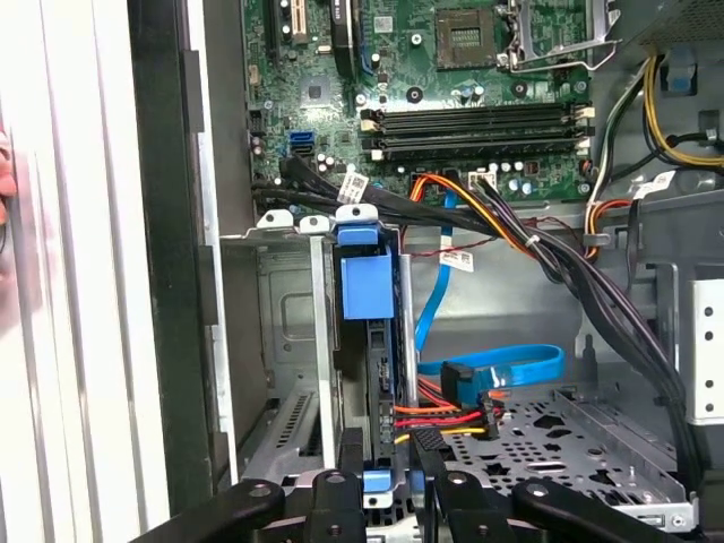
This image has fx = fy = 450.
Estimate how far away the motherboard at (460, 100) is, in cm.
32.3
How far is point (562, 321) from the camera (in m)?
0.345
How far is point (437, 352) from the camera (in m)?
0.350
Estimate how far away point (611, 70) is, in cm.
32.4
